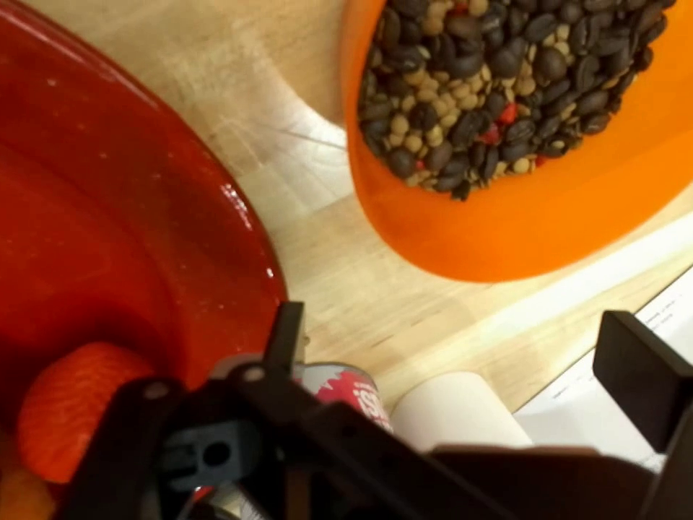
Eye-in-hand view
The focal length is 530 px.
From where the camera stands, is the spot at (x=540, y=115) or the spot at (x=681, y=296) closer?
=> The spot at (x=540, y=115)
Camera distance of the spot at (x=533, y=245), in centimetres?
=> 17.5cm
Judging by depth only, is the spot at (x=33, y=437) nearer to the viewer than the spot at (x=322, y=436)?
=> No
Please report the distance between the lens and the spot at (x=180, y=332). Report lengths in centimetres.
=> 18.5cm
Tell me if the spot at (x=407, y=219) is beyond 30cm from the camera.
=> No
